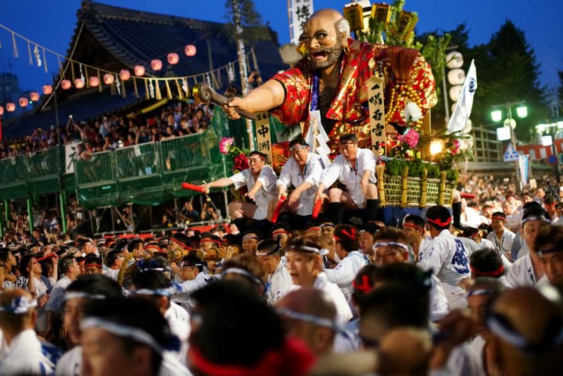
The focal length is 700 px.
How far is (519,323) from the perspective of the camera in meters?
2.31

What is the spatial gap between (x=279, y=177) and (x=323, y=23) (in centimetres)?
243

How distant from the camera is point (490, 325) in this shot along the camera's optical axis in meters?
2.44

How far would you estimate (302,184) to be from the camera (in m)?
8.70

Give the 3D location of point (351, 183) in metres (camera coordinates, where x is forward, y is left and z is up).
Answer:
(8.97, -0.90, 0.06)

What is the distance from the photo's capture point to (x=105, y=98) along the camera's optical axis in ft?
88.2

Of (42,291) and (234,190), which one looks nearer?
(42,291)

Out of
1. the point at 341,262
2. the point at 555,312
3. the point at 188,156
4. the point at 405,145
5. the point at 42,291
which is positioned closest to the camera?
the point at 555,312

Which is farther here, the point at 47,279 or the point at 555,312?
the point at 47,279

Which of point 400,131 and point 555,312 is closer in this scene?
point 555,312

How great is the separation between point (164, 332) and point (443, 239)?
3.75 m

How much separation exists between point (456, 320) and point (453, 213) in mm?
8353

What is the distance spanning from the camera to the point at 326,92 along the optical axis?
10634mm

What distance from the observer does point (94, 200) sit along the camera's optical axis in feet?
70.0

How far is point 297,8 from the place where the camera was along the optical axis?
28.7 meters

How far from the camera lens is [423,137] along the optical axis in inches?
412

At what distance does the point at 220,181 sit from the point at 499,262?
209 inches

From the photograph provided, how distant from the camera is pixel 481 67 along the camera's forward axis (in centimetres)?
3904

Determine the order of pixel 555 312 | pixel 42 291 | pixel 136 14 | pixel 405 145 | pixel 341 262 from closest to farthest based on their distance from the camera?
1. pixel 555 312
2. pixel 341 262
3. pixel 42 291
4. pixel 405 145
5. pixel 136 14

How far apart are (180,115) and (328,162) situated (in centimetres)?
1232

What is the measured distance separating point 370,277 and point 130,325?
1900mm

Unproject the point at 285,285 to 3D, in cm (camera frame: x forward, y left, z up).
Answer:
(603, -4, -84)

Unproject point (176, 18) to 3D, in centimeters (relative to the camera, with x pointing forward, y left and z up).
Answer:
(3099, 463, 746)
